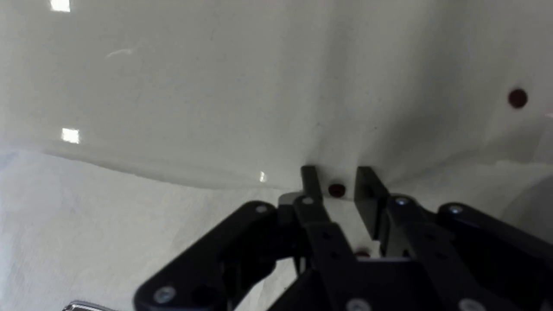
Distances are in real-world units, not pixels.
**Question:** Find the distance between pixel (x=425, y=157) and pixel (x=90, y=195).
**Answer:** 18.3 centimetres

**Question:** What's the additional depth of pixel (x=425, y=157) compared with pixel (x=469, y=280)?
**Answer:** 9.4 centimetres

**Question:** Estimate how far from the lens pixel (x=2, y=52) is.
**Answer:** 14.9 centimetres

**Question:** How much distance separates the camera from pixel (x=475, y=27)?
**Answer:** 14.9 centimetres

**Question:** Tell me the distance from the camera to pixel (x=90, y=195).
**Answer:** 17.3 centimetres

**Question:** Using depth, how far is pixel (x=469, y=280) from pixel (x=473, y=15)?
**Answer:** 12.7 centimetres

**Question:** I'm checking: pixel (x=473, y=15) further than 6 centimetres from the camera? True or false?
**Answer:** true

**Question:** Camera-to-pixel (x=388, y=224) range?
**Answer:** 12.2 centimetres

